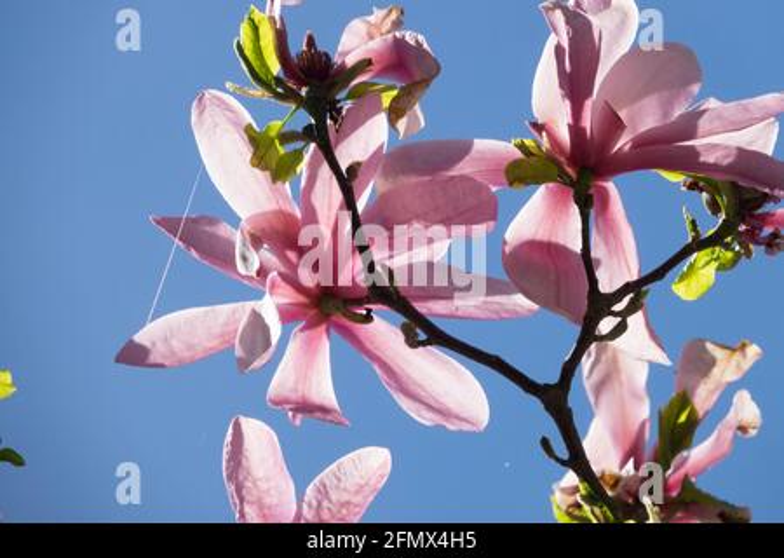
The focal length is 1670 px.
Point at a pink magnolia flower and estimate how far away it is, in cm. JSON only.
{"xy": [309, 290], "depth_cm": 74.6}
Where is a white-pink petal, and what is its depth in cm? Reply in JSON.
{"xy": [347, 487], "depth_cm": 75.6}
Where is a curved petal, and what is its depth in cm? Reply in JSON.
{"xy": [621, 271], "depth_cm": 74.9}
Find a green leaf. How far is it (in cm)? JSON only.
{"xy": [676, 428], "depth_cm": 78.0}
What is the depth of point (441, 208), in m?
0.70
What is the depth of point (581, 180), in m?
0.73
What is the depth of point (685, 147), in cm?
70.6
